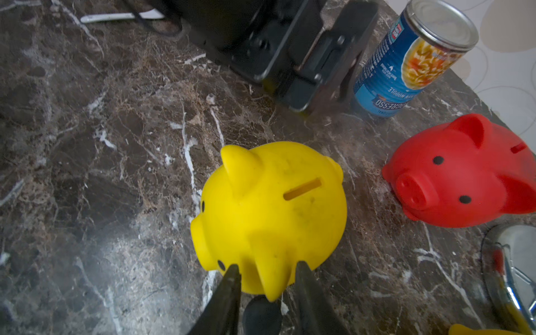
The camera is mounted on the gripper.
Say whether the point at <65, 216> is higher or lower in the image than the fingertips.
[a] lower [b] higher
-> [b]
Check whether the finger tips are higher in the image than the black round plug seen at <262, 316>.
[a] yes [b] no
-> [a]
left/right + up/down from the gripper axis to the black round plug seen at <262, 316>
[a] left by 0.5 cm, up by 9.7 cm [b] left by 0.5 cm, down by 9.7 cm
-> [b]
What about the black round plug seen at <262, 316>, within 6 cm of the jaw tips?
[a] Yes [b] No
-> [b]
